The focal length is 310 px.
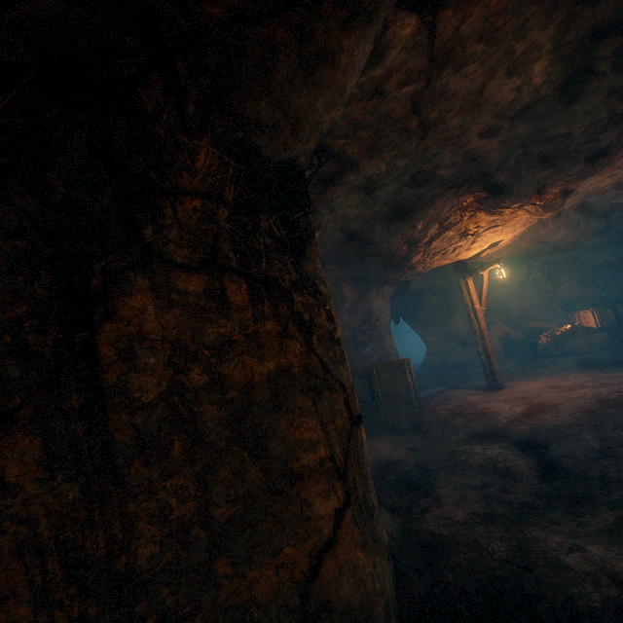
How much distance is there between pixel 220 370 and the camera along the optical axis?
8.48 ft

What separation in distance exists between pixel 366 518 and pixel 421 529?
59.5 inches

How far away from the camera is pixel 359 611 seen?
223 centimetres

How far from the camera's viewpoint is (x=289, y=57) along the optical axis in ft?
7.34

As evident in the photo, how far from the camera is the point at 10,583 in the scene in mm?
1991

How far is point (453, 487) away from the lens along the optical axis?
15.4ft

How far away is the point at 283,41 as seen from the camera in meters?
2.13

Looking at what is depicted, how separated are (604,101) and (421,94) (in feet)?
9.61

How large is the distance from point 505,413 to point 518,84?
6.84 m

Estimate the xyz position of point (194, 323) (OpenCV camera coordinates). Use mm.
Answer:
(-958, 99, 2545)

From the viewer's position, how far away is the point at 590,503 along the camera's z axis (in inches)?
147

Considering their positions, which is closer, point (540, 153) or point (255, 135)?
point (255, 135)

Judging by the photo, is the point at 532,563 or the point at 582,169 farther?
the point at 582,169

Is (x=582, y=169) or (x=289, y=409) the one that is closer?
(x=289, y=409)

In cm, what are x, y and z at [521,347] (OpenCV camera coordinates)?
(1203, 204, 1786)

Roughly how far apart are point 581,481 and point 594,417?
282 cm

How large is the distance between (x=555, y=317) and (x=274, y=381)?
22343mm

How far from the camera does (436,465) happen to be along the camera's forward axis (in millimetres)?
5613

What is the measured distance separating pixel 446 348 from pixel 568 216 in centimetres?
940

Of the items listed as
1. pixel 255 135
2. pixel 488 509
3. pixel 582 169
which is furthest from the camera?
pixel 582 169

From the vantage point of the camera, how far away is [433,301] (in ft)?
57.4

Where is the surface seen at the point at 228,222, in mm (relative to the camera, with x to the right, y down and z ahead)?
(-766, -819, 2865)

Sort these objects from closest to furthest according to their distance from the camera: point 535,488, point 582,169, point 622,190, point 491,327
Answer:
point 535,488, point 582,169, point 622,190, point 491,327
